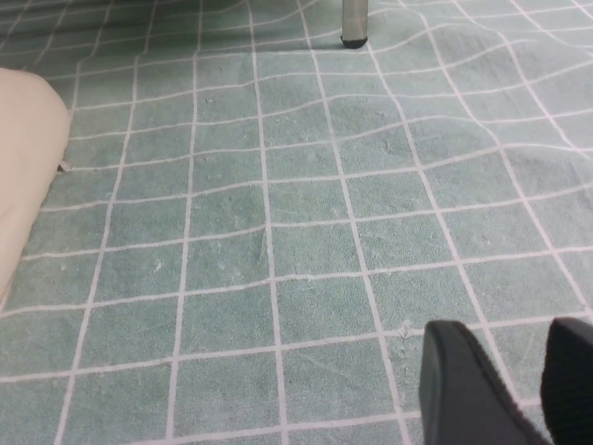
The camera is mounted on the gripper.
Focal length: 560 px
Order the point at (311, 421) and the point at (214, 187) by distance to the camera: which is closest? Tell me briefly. I'd say the point at (311, 421).
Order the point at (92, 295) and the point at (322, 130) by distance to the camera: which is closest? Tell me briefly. I'd say the point at (92, 295).
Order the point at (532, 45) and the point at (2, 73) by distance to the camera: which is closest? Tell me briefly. I'd say the point at (2, 73).
